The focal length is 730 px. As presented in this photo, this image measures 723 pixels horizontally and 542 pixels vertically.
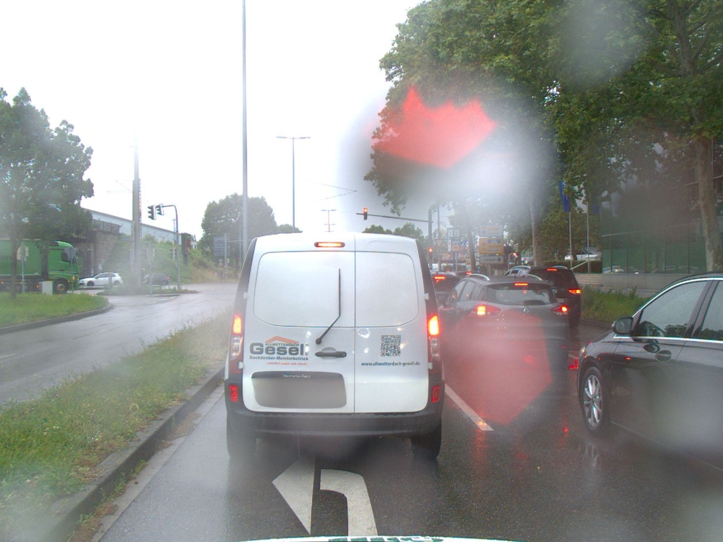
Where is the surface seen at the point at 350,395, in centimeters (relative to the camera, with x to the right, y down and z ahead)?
(-8, 88, 543)

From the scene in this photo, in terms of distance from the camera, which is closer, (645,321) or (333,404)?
(333,404)

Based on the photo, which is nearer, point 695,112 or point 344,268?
point 344,268

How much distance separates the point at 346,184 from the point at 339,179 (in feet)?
0.26

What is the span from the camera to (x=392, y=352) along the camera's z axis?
216 inches

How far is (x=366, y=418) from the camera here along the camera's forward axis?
17.8 feet

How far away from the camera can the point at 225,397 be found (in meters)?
5.41

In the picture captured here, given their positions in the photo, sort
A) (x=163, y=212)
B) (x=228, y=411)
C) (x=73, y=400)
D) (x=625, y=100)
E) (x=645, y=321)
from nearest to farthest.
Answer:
(x=228, y=411) < (x=645, y=321) < (x=73, y=400) < (x=625, y=100) < (x=163, y=212)

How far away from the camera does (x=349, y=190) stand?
214 inches

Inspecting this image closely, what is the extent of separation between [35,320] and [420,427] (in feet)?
70.7

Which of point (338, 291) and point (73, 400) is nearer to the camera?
point (338, 291)

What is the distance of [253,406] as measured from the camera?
5.43 meters

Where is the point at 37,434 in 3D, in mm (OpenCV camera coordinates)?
(-2555, 1232, 5711)

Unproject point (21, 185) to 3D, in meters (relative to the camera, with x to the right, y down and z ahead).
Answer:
(-15.62, -3.72, 33.22)

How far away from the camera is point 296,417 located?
212 inches

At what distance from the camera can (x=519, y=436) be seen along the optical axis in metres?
11.3

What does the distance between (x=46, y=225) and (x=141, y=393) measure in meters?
25.8

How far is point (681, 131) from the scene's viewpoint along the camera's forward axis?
18.1 m

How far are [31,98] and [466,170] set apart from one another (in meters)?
20.0

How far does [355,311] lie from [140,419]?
7.61 ft

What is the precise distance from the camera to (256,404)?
17.9ft

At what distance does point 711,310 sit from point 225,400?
11.8 feet

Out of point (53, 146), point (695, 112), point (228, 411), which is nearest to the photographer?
point (228, 411)
